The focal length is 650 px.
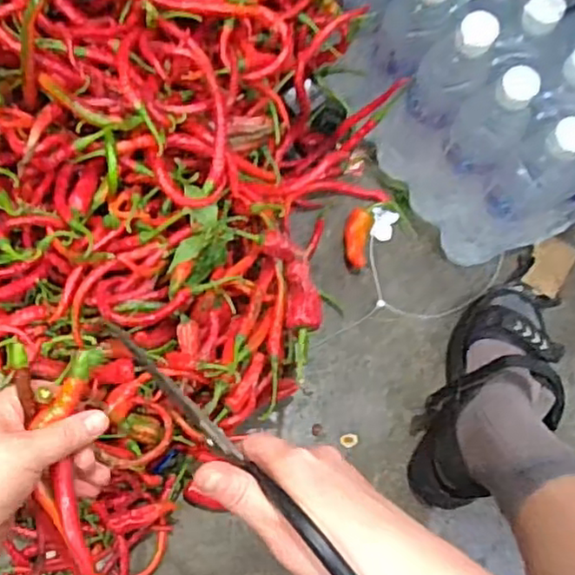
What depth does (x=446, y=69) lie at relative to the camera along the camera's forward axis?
2.278ft

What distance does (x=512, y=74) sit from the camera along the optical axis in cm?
64.6

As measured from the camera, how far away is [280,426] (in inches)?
28.47

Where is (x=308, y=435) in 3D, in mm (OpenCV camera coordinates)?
(20, 172, 722)

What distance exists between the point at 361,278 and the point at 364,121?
16.7 centimetres

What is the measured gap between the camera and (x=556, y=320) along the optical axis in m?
0.81

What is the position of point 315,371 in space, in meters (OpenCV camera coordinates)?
(0.027, 0.104, 0.755)

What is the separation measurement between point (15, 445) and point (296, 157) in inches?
22.09

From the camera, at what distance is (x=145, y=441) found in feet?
1.89

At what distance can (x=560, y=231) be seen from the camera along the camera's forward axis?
0.79 m

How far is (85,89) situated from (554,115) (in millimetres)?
421

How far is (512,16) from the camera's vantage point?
676mm

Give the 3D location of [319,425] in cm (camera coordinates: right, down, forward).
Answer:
(3.1, 16.1, 72.8)

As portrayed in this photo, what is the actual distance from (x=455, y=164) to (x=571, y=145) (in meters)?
0.11

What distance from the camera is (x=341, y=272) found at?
0.79 m

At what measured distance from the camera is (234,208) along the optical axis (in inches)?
24.76

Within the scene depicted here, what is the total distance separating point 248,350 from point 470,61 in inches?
13.03
